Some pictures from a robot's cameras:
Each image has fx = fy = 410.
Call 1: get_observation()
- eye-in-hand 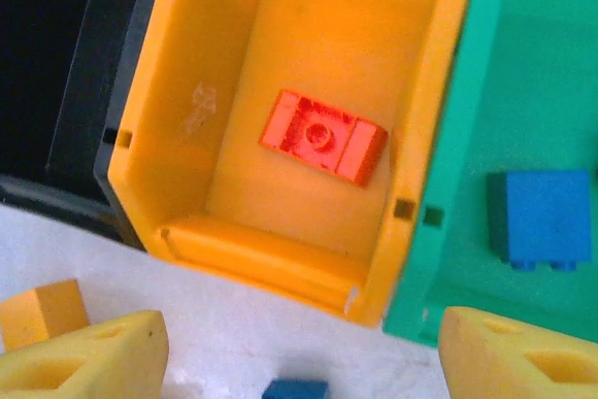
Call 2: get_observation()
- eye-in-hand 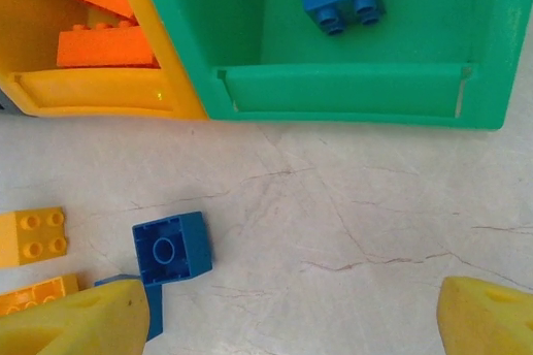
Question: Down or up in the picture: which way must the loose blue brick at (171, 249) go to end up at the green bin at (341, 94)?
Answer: up

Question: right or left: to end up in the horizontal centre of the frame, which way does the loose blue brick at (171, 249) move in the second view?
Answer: right

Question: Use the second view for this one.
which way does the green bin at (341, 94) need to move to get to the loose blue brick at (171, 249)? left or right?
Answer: left

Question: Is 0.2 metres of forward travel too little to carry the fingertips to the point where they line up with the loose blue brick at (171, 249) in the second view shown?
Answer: no

